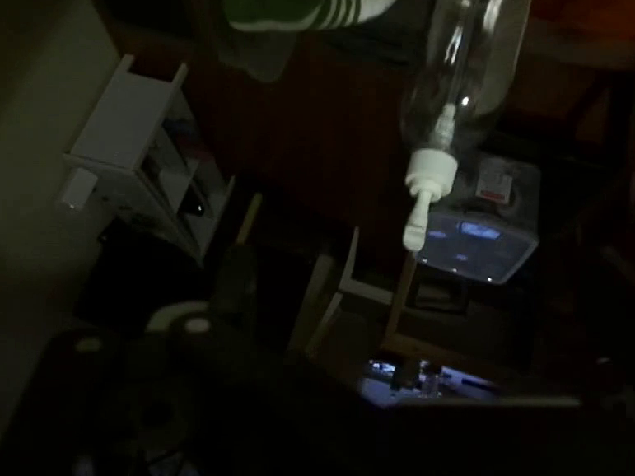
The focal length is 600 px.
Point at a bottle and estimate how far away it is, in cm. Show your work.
Position in the image: (451, 104)
Endpoints: (424, 63), (508, 89)
Size in the image = sqrt((508 - 424)^2 + (89 - 63)^2) = 88 px
Real size: about 6.1 cm
Distance from the camera = focal length * real size / size in the image = 600 * 6.1 / 88 = 41.6 cm
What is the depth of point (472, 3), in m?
0.422
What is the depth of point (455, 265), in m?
2.057
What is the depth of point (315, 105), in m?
2.589
